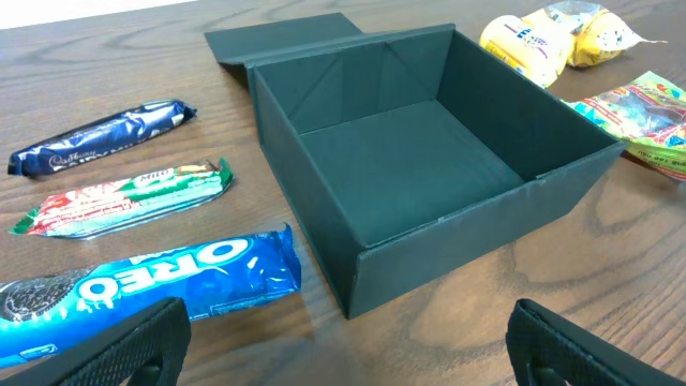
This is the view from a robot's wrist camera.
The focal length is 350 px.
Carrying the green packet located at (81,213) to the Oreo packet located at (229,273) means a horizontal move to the right in the frame.
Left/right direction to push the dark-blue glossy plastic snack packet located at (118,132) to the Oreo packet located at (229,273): right.
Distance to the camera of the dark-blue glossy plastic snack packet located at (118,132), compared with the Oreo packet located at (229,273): farther.
